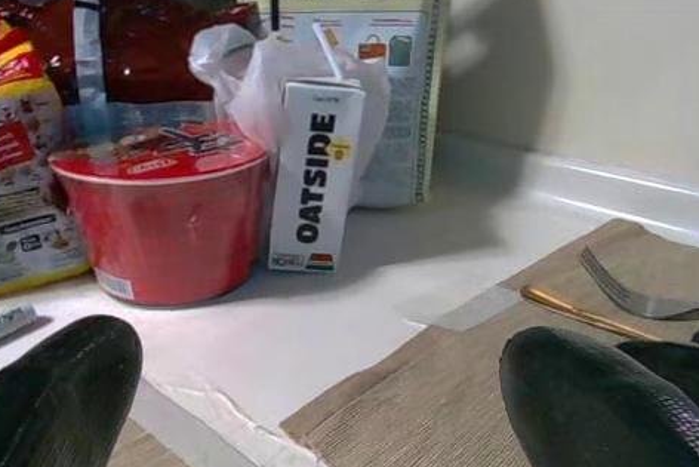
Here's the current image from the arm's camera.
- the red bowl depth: 318 millimeters
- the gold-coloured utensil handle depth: 356 millimeters
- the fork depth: 344 millimeters
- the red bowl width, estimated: 107 millimeters
